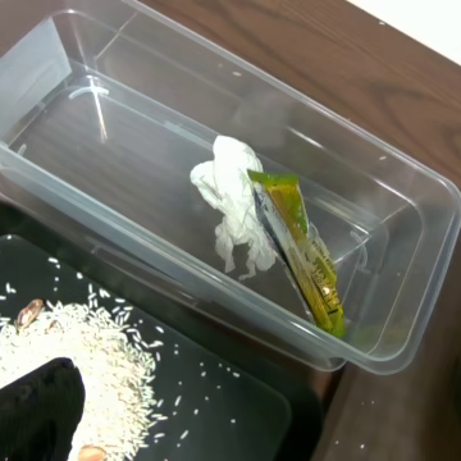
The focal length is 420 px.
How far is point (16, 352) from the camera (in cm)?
27.5
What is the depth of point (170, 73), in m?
0.312
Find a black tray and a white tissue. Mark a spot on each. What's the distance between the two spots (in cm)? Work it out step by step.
Black tray: at (254, 421), depth ≈ 29.1 cm
White tissue: at (219, 178), depth ≈ 31.1 cm
Gap across the image ≈ 17.5 cm
Depth gap = 31.1 - 29.1 = 2.0 cm
Total distance = sqrt(gap across the image^2 + depth gap^2) = sqrt(17.5^2 + 2.0^2) = 17.6 cm
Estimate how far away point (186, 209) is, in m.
0.336
